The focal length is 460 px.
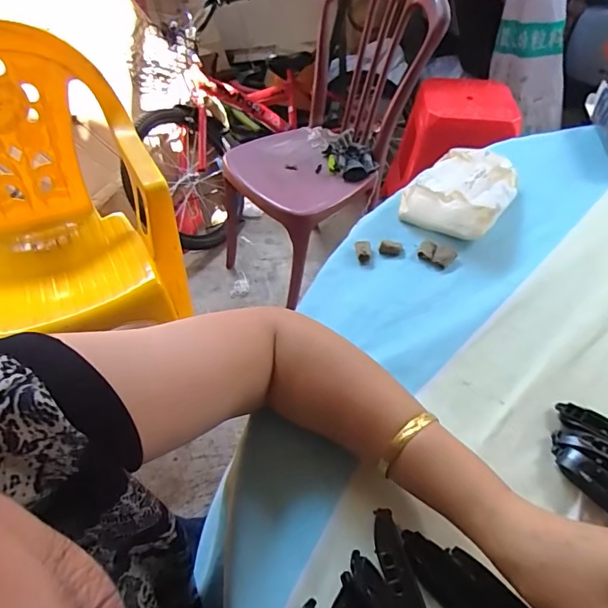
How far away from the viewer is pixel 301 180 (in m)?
1.375

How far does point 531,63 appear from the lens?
2.038 metres

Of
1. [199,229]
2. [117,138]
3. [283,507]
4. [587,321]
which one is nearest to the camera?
[283,507]

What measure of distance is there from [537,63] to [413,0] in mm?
1156

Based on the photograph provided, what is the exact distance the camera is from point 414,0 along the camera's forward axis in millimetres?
1167

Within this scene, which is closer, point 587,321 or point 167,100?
point 587,321

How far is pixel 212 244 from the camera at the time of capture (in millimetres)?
1814

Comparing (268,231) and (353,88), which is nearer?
(353,88)

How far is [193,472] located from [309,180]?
0.879 metres

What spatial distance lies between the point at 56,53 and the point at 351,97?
39.04 inches

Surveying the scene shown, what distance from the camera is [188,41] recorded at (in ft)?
5.663

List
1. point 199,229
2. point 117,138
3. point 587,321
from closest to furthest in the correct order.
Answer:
point 587,321
point 117,138
point 199,229

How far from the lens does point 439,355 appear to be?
42.5 centimetres

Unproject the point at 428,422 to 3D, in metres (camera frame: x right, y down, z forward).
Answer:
(0.082, 0.079, 0.310)

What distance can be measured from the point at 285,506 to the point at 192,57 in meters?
1.840

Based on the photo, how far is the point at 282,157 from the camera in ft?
4.568

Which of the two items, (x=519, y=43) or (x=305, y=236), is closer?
(x=305, y=236)

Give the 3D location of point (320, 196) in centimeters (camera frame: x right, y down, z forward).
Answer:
(4.7, -31.7, 135.8)

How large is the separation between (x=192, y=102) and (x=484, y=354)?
5.778 feet

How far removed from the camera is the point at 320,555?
1.053ft

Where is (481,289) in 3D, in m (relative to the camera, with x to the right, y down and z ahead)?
(0.181, -0.015, 0.478)

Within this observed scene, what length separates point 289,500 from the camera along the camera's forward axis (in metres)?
0.349

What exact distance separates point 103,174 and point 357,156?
2.972ft
